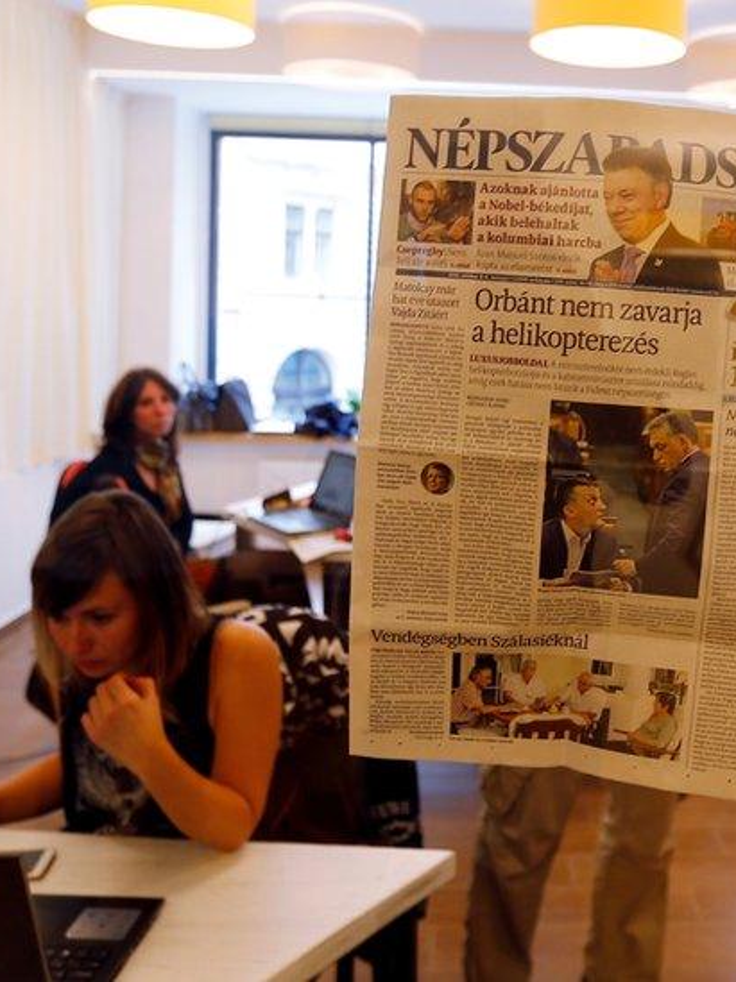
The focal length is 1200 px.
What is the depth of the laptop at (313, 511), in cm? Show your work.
Edges: (264, 500), (354, 499)
Real size ≈ 30.5 cm
Size in pixels = sqrt((354 - 264)^2 + (500 - 499)^2) = 90 px
Depth = focal length * real size / size in pixels = 1200 * 30.5 / 90 = 406.7 cm
